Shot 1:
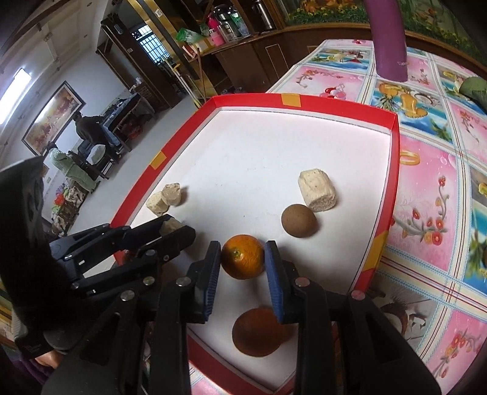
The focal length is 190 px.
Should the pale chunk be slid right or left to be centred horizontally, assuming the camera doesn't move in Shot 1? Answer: left
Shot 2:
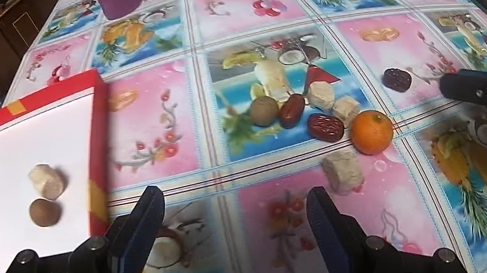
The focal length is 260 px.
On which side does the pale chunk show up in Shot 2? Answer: left
